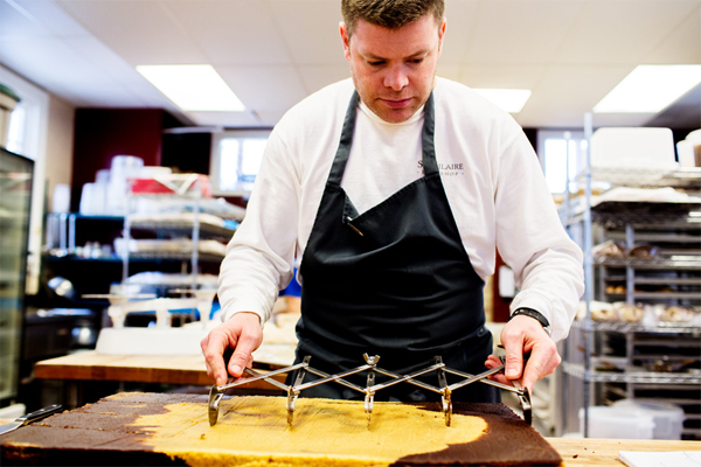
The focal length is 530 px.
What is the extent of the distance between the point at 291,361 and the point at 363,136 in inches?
36.2

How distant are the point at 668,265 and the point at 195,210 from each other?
3391 mm

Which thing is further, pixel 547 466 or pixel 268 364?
pixel 268 364

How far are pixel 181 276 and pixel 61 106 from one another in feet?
8.90

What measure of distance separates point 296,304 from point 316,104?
223 cm

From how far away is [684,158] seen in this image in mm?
3451

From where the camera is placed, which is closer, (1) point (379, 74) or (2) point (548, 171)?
(1) point (379, 74)

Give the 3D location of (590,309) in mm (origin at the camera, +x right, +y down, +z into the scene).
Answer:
(1522, 485, 3357)

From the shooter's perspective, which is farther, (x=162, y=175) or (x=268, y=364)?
(x=162, y=175)

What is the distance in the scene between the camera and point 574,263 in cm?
117

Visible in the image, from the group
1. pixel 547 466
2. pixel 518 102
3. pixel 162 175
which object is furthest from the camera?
pixel 518 102

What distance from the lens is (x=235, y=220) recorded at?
5.50 meters

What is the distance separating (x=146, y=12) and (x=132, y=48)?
66 cm

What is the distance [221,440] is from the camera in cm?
78

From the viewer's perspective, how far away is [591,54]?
412 cm

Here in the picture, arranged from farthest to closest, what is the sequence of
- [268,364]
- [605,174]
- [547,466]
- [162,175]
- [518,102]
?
[518,102] > [162,175] > [605,174] > [268,364] > [547,466]

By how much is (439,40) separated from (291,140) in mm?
446

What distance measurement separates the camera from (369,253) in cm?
121

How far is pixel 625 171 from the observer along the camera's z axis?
3.30 meters

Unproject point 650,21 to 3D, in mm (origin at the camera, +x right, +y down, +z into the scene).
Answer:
(2053, -1453, 3627)

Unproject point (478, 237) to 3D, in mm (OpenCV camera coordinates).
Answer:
(308, 10, 1275)

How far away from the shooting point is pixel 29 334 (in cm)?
410

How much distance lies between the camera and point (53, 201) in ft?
17.8
